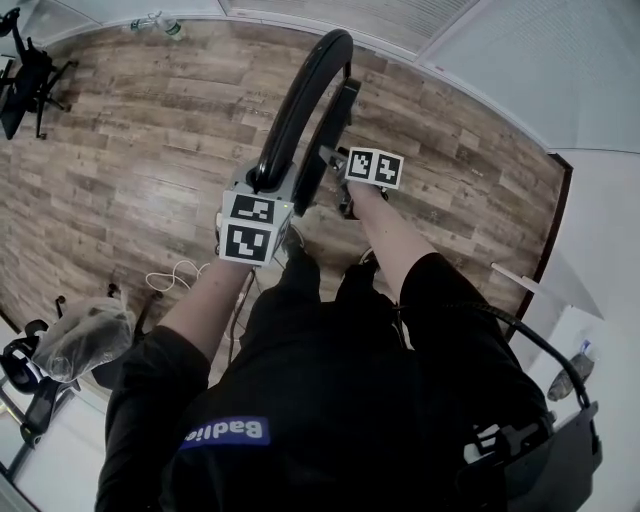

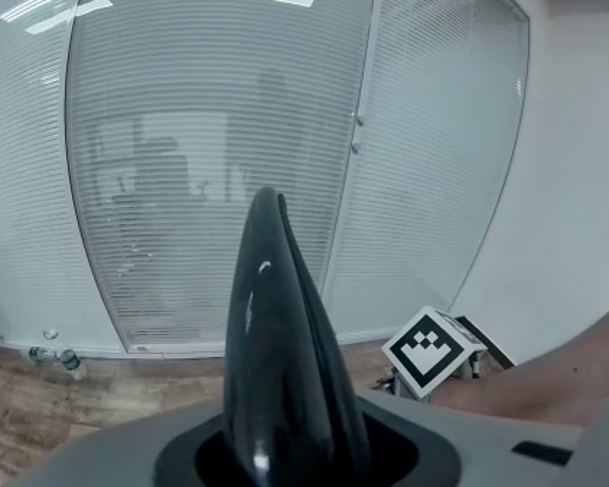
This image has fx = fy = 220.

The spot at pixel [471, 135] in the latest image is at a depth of 99.6 cm.
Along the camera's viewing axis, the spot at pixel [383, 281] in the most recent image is 122.1 cm out.
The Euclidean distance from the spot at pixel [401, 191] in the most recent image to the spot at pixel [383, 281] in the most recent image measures 51.3 cm.
